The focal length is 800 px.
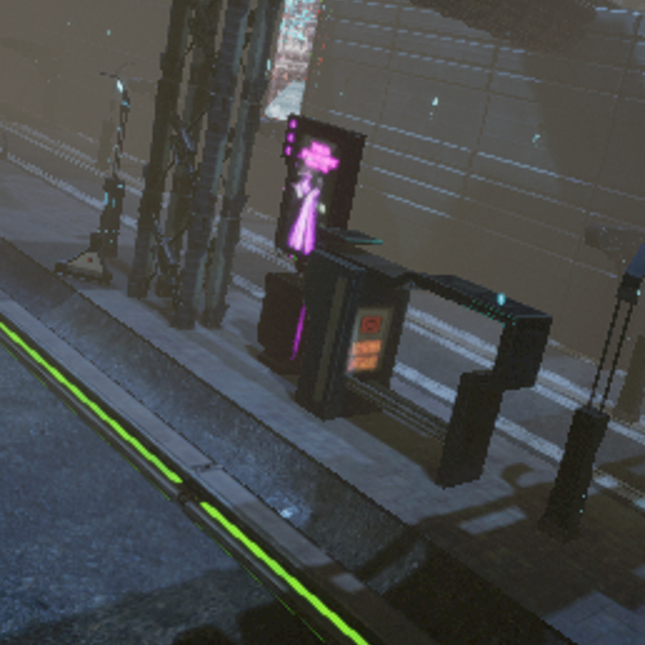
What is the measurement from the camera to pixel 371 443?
17.1m

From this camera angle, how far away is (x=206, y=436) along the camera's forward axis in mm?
17959

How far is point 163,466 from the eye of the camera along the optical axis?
16.7 metres

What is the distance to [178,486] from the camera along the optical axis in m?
16.1

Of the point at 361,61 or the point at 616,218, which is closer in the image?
the point at 616,218

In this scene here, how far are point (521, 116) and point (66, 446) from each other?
20392 millimetres

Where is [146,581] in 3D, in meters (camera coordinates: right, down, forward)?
(-2.55, 4.02, 13.47)

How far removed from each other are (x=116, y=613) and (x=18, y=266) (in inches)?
634

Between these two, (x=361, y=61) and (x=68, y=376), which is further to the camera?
(x=361, y=61)

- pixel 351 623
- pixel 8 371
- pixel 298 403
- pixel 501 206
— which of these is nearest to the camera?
pixel 351 623

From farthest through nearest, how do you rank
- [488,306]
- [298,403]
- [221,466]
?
[298,403] → [221,466] → [488,306]

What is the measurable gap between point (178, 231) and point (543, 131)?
13.8m

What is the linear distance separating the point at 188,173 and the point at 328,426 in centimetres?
800

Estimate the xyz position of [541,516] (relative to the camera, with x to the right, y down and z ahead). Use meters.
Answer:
(4.27, 3.77, 14.99)

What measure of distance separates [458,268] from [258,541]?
20615 mm

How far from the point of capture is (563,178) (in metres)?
28.0

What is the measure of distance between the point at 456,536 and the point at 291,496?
3492 mm

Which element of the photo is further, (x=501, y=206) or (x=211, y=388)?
(x=501, y=206)

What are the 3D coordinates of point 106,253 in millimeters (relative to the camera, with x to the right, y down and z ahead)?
(-6477, -2207, 27813)

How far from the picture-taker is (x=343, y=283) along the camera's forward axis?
17.2m

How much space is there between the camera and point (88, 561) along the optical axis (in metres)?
13.8

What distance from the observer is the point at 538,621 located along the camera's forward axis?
11.8 meters

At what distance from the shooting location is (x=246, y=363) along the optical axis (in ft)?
67.4
